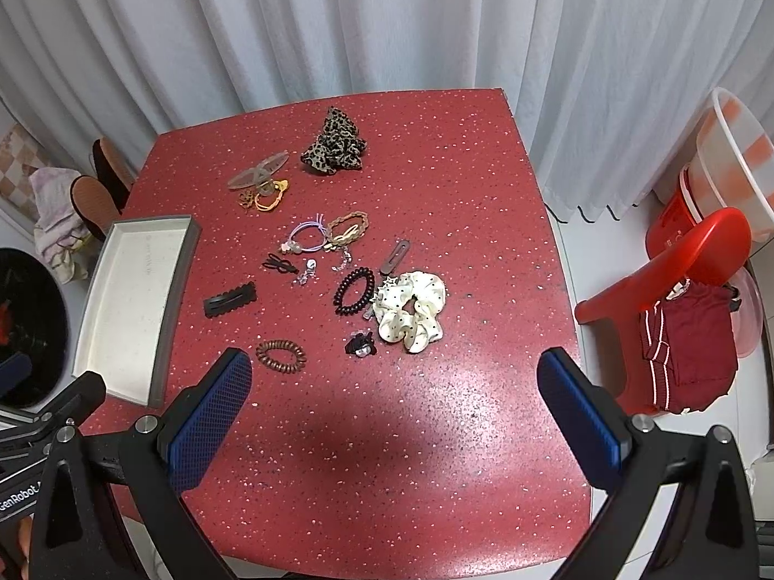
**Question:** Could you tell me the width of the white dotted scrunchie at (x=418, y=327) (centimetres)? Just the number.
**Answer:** 7.0

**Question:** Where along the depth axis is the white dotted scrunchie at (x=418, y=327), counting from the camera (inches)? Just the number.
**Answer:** 13.6

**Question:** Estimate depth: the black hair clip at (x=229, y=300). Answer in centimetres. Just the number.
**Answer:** 39.6

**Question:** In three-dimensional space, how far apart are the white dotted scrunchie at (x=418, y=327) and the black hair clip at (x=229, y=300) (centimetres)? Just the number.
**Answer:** 24.1

